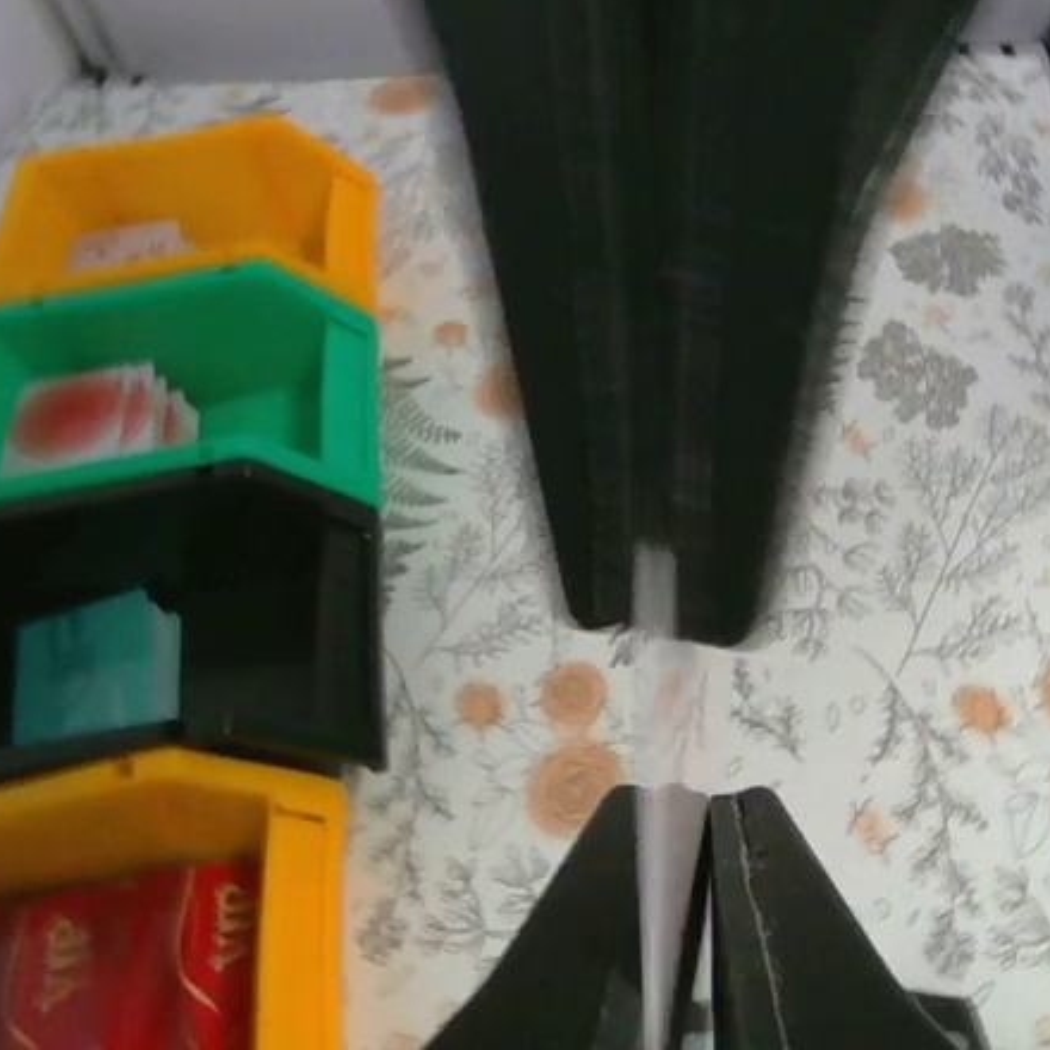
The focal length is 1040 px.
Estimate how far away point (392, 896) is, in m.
0.382
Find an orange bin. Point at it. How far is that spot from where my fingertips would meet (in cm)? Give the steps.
Where the fingertips would meet: pixel (697, 847), depth ≈ 9.5 cm
Orange bin: pixel (261, 192), depth ≈ 58.1 cm
Ahead = object depth − fingertip depth = 58.1 − 9.5 = 48.6 cm
Right of the fingertips ≈ -23.7 cm
Down from the fingertips ≈ -19.4 cm
Distance = √(ahead² + right² + down²) = √(48.6² + (-23.7)² + (-19.4)²) = 57.4 cm
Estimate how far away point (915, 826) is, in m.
0.386
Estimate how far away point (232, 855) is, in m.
0.383
